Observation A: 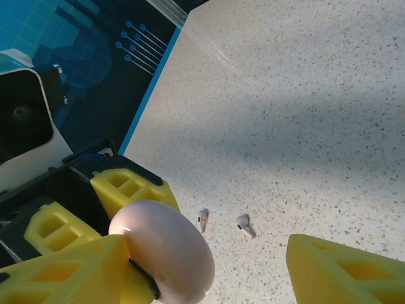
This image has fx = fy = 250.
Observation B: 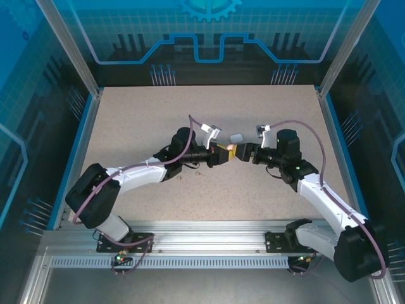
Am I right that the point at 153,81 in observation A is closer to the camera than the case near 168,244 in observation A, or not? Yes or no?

No.

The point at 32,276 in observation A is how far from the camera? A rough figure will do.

6 cm.

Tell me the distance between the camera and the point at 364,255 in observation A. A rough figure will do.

7 cm.

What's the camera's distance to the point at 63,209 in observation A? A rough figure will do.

11 cm.

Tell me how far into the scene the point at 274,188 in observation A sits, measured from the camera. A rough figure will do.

31 cm.

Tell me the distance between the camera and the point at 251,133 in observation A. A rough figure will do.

38 cm.

